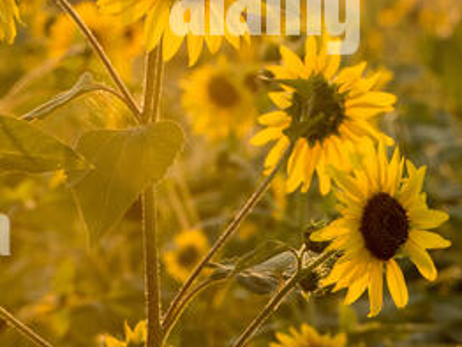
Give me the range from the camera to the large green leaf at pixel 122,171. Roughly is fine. approximately 650 mm
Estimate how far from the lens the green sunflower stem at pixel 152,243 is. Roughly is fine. approximately 745 mm
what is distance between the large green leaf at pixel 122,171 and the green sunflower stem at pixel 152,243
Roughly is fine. approximately 107 mm
